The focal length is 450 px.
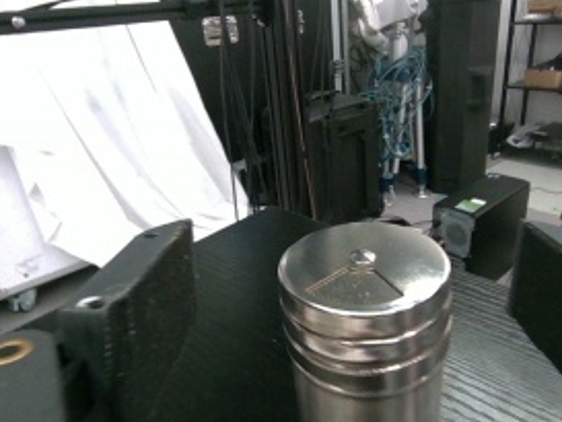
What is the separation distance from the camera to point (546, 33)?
263.9cm

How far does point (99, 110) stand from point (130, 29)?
30.5 cm

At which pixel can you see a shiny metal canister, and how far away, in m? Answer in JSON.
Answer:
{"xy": [367, 355], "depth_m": 0.094}

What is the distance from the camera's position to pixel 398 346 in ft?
0.308

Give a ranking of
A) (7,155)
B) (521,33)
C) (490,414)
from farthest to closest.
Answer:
1. (521,33)
2. (7,155)
3. (490,414)

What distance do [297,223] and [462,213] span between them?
1.295m

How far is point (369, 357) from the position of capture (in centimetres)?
9.5

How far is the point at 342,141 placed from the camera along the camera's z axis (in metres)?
1.939

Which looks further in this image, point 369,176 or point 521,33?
point 521,33

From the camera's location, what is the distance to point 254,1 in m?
1.171

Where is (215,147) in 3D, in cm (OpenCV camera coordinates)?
(-27.0, -26.5, 189.8)

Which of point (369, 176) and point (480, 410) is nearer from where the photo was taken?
point (480, 410)

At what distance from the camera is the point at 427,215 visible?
220.2 centimetres

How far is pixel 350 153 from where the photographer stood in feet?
6.543

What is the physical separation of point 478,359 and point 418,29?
2.330 m

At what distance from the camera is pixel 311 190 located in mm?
1399

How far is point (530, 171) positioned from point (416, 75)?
1.034 metres

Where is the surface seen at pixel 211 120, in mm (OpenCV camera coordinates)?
(-298, -390, 1967)
